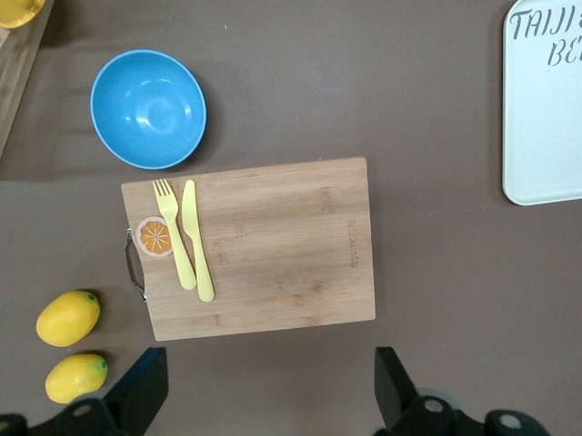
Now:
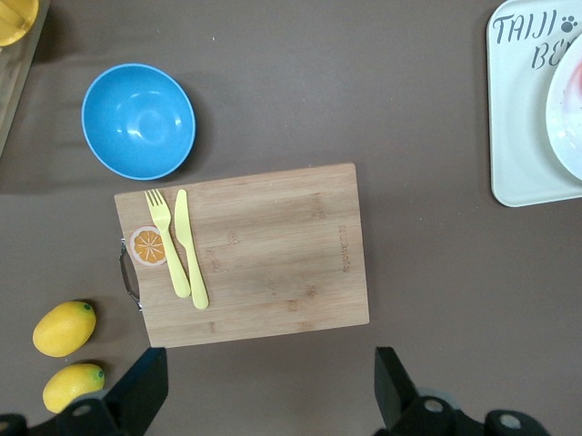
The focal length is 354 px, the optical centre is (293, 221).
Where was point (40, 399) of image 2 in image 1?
[42, 388]
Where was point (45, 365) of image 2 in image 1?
[48, 355]
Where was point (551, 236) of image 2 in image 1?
[561, 236]
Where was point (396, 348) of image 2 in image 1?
[398, 347]
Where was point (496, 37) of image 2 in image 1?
[513, 32]
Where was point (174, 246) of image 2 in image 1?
[180, 237]
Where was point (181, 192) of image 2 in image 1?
[189, 182]
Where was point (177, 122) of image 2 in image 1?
[187, 111]
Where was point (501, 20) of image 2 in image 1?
[518, 15]
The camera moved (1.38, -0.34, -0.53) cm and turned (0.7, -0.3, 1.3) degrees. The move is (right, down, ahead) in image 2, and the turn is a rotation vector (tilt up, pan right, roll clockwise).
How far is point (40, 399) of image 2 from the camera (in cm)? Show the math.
Match in image 1: (42, 388)
Lens distortion: small
Without the rotation = (42, 388) rotated by (-0.7, 0.3, -1.3) degrees = (47, 398)
Parallax in x = 47 - 40 = 7 px, too small to triangulate
Depth ≈ 55.2 cm
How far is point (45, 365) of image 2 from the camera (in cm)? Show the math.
Match in image 1: (48, 355)
Lens distortion: small
Without the rotation = (48, 355) rotated by (-0.7, 0.3, -1.3) degrees = (53, 365)
Parallax in x = 53 - 45 = 8 px, too small to triangulate
Depth ≈ 54.0 cm
